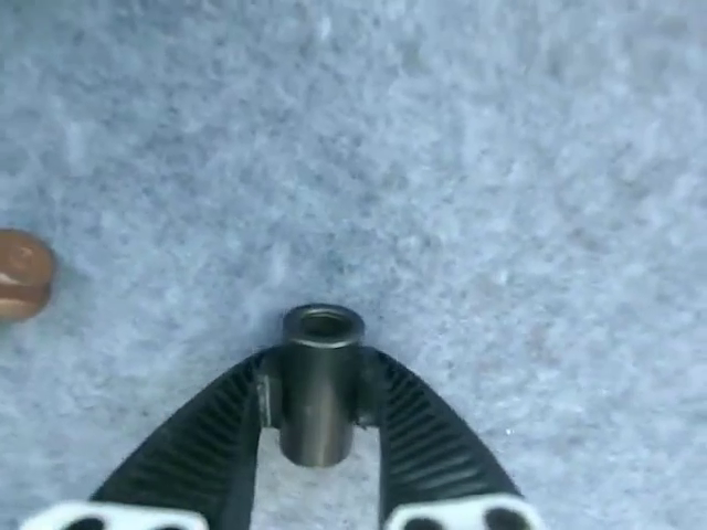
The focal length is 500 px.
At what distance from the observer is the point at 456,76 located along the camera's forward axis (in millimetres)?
98

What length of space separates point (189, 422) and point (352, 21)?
8.1 cm

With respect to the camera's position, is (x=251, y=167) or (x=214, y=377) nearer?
(x=251, y=167)

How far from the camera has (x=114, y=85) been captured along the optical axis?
9.8cm

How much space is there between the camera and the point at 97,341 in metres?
0.125

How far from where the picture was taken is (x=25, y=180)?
107 millimetres

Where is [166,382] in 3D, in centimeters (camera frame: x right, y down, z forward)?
(-4.6, 3.2, 12.9)

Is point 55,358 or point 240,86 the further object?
point 55,358

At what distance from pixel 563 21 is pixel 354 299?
71 millimetres

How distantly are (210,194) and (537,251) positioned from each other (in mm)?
74

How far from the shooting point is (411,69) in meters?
0.097

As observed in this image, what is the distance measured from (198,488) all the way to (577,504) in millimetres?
117

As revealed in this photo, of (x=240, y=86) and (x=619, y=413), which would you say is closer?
(x=240, y=86)

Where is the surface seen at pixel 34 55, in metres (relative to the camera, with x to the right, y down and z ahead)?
(-0.059, -0.039, 0.096)

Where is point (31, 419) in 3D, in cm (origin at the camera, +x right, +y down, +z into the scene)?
(-8.4, 4.3, 13.4)

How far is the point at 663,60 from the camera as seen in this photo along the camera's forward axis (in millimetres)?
97

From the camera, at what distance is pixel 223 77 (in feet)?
0.320

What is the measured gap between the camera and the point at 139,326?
123 mm

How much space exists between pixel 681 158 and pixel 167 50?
106 mm

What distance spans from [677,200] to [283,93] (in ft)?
0.285

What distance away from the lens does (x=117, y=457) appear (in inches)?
5.50
